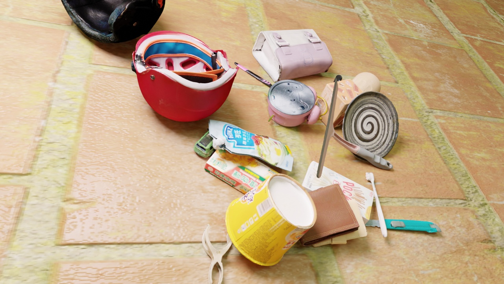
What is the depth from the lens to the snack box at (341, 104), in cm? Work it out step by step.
Edges: (352, 79), (324, 124)
Real span across the line of sight ≈ 13.8 cm
Span in the image = √((352 - 324)² + (124 - 79)²) = 53 px
Focal length ≈ 360 px
Distance = focal length · real span / span in the image = 360 · 13.8 / 53 = 93.7 cm
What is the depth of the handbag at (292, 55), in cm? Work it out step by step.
Edges: (254, 58), (327, 47)
Real span across the line of sight ≈ 21.1 cm
Span in the image = √((327 - 254)² + (58 - 47)²) = 74 px
Distance = focal length · real span / span in the image = 360 · 21.1 / 74 = 102.6 cm
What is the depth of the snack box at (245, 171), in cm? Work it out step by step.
Edges: (204, 166), (277, 172)
Real span across the line of sight ≈ 15.2 cm
Span in the image = √((277 - 204)² + (172 - 166)²) = 73 px
Distance = focal length · real span / span in the image = 360 · 15.2 / 73 = 75.0 cm
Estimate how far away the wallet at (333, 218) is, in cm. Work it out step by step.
Edges: (299, 240), (357, 221)
Real span across the line of sight ≈ 12.0 cm
Span in the image = √((357 - 299)² + (240 - 221)²) = 61 px
Distance = focal length · real span / span in the image = 360 · 12.0 / 61 = 70.8 cm
